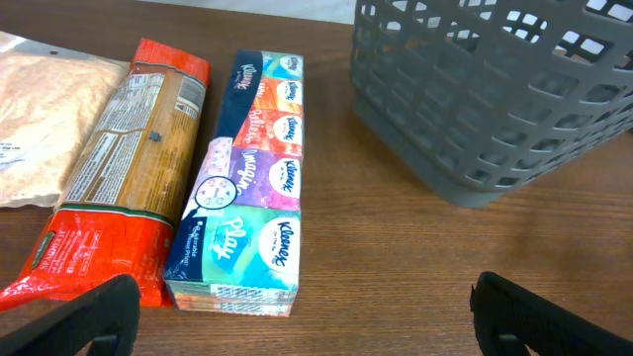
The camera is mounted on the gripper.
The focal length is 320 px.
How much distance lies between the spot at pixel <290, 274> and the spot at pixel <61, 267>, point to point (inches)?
5 in
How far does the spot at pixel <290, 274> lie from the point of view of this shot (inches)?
7 in
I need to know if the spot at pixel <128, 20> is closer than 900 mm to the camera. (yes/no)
Yes
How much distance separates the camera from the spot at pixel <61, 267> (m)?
0.18 m
